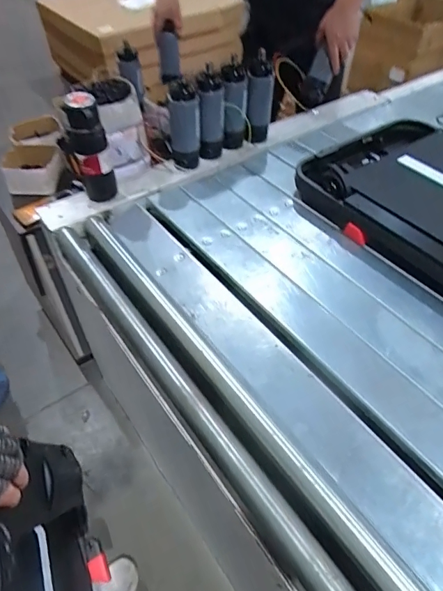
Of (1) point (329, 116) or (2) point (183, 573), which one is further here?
(1) point (329, 116)

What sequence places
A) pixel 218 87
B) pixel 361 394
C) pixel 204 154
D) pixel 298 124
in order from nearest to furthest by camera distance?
1. pixel 361 394
2. pixel 218 87
3. pixel 204 154
4. pixel 298 124

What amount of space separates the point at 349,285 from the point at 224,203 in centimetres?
36.6

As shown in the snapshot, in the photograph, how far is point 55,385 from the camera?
4.684ft

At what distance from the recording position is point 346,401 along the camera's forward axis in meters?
0.668

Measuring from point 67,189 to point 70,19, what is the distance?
183.9cm

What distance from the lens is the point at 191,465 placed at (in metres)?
1.281

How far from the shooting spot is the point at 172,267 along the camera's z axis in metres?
0.890

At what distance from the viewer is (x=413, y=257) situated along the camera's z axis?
85.5cm

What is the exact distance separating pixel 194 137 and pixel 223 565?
113.2 cm

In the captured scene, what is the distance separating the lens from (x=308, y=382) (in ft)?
2.273

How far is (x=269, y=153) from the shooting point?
3.864 feet

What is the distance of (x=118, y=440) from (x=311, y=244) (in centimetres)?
90.3

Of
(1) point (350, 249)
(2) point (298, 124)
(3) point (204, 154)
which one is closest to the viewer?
(1) point (350, 249)

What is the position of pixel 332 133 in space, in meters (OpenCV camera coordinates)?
(0.342, -0.498, 1.273)

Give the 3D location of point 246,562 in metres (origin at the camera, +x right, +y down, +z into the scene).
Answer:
(0.065, 0.701, 1.090)

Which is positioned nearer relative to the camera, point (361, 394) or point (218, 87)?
point (361, 394)

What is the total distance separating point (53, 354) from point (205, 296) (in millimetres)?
920

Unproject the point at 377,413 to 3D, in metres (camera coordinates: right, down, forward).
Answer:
(0.248, 0.187, 0.658)

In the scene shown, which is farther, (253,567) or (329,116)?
(329,116)

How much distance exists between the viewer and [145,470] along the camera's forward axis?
4.275ft

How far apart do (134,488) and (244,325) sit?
79.8 centimetres

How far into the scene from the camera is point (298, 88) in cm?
145.3
